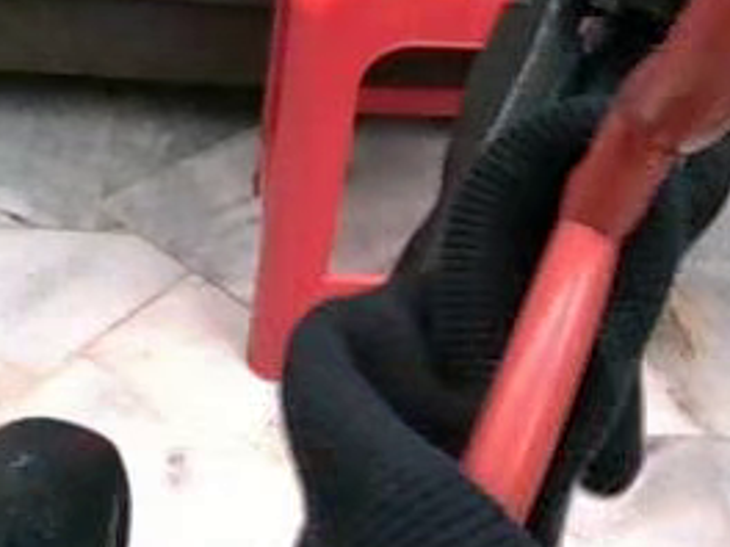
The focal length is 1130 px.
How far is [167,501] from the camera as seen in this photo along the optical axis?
37.61 inches

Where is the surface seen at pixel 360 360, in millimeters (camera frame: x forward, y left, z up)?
(109, 0, -9)

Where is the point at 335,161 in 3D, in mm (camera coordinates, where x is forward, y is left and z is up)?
(970, 24, 94)

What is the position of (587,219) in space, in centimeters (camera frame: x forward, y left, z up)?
(10.5, -2.1, 0.5)

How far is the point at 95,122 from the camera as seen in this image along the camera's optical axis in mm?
1288

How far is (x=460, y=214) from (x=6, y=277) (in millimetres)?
1063

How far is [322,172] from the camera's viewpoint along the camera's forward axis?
0.971 metres

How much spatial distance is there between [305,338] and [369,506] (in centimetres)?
2.6

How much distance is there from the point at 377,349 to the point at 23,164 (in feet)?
3.887

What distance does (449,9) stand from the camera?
0.896 m

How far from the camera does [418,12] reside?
0.896m

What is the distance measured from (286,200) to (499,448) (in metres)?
0.891

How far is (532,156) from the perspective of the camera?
4.31 inches

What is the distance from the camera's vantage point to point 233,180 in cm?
124.0

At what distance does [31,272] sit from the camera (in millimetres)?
1120

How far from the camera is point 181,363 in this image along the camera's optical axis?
1.056 m

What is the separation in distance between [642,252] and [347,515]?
40 millimetres

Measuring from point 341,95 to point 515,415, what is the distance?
0.850 metres
